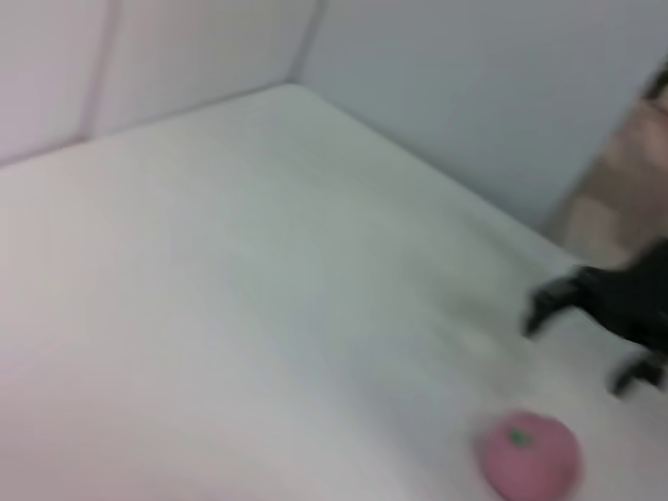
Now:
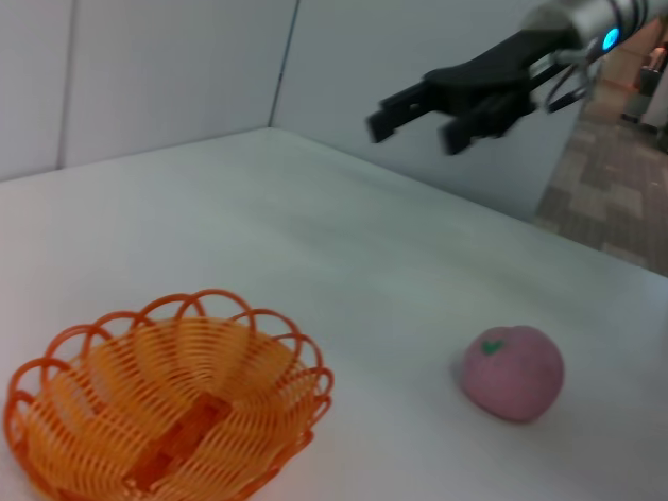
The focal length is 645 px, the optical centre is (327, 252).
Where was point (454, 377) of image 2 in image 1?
[470, 446]
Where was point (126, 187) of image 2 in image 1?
[155, 169]
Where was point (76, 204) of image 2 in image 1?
[106, 194]
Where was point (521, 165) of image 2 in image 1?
[548, 169]
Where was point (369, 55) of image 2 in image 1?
[415, 23]
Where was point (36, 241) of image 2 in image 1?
[69, 250]
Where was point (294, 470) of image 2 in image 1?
out of view
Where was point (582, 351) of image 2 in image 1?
[585, 410]
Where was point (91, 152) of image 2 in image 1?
[120, 120]
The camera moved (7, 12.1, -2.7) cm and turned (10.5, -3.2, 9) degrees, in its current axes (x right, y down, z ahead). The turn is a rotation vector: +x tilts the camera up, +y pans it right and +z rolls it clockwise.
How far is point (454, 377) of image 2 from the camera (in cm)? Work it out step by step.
Same point in image 1: (470, 446)
Lens distortion: small
Without the rotation = (470, 446) rotated by (-10.5, 3.2, -9) degrees = (562, 557)
Parallax in y = 557 − 377 = 180 px
Pixels from centre = 557 − 252 = 305 px
Depth = (focal length × move down − pixels from centre × move ahead) ÷ parallax = (645 × 12.1 − 305 × (-2.7)) ÷ 180 = (7804.5 − (-823.5)) ÷ 180 = 8628 ÷ 180 = 47.9 cm
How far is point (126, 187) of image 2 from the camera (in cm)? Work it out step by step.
Same point in image 1: (155, 169)
Lens distortion: small
Without the rotation = (155, 169) rotated by (-10.5, 3.2, -9) degrees = (192, 312)
Parallax in y = 312 − 187 = 125 px
Pixels from centre = 312 − 252 = 60 px
Depth = (focal length × move down − pixels from centre × move ahead) ÷ parallax = (645 × 12.1 − 60 × (-2.7)) ÷ 125 = (7804.5 − (-162)) ÷ 125 = 7966.5 ÷ 125 = 63.7 cm
